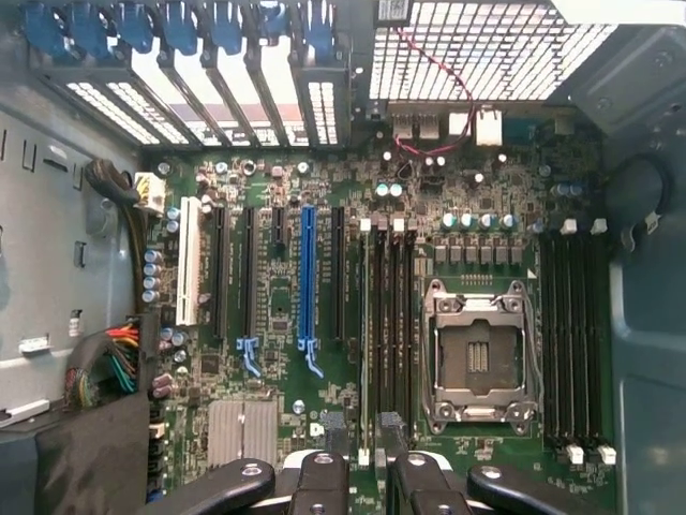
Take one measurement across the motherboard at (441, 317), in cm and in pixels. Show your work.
Real span: about 30.6 cm
Edge pixels: (163, 326), (605, 313)
Span in pixels = sqrt((605 - 163)^2 + (326 - 313)^2) = 442 px
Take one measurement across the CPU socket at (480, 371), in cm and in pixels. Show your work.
Real span: about 8.5 cm
Edge pixels: (480, 421), (481, 294)
Span in pixels = sqrt((481 - 480)^2 + (421 - 294)^2) = 127 px
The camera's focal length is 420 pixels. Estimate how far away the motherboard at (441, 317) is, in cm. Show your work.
Distance from the camera = focal length * real span / span in pixels = 420 * 30.6 / 442 = 29.1 cm
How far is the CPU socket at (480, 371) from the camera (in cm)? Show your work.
Distance from the camera = focal length * real span / span in pixels = 420 * 8.5 / 127 = 28.1 cm
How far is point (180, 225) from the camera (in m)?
0.289
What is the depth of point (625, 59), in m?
0.207
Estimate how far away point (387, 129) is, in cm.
29.8
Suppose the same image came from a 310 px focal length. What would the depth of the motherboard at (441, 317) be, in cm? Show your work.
Distance from the camera = focal length * real span / span in pixels = 310 * 30.6 / 442 = 21.5 cm
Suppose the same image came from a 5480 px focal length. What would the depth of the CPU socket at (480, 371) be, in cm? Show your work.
Distance from the camera = focal length * real span / span in pixels = 5480 * 8.5 / 127 = 366.8 cm
